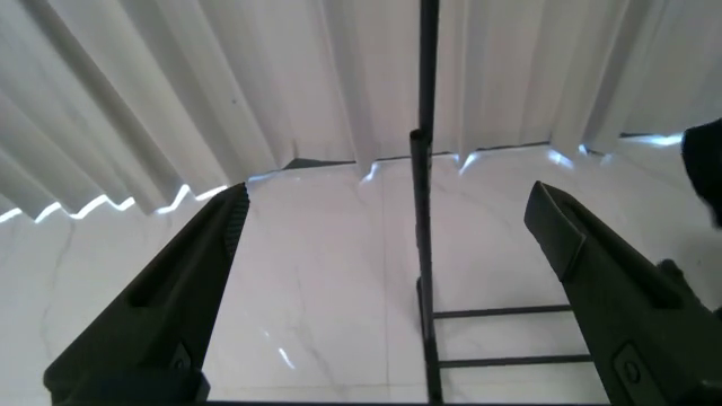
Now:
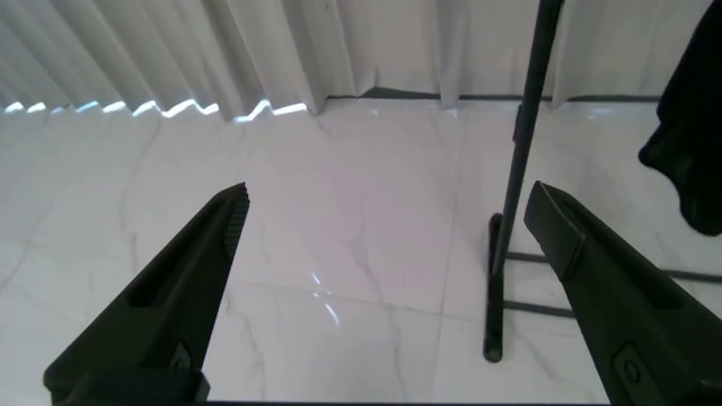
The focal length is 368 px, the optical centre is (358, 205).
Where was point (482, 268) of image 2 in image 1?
[416, 332]
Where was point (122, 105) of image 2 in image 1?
[18, 213]
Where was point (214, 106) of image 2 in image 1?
[130, 200]
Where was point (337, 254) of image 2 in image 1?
[284, 343]
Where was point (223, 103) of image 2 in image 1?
[141, 196]
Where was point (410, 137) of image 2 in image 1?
[333, 205]
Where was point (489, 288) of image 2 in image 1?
[425, 350]
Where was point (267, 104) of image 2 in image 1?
[188, 190]
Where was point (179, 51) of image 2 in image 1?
[84, 153]
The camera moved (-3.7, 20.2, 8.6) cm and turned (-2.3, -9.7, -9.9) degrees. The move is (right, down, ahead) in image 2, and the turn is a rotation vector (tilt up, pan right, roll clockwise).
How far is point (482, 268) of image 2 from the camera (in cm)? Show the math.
Same point in image 1: (416, 332)
Lens distortion: small
Without the rotation = (416, 332) rotated by (2.3, 9.7, 9.9) degrees = (458, 334)
Disparity in y = 334 - 268 = 66 px
Pixels from centre = 334 - 205 = 129 px
Depth = (focal length * move down - pixels from centre * move ahead) / disparity = (368 * 20.2 - 129 * 8.6) / 66 = (7433.6 - 1109.4) / 66 = 6324.2 / 66 = 95.8 cm
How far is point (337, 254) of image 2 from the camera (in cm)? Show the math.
Same point in image 1: (284, 343)
Lens distortion: small
Without the rotation = (284, 343) rotated by (2.3, 9.7, 9.9) degrees = (327, 314)
Disparity in y = 314 - 254 = 60 px
Pixels from centre = 314 - 205 = 109 px
Depth = (focal length * move down - pixels from centre * move ahead) / disparity = (368 * 20.2 - 109 * 8.6) / 60 = (7433.6 - 937.4) / 60 = 6496.2 / 60 = 108.3 cm
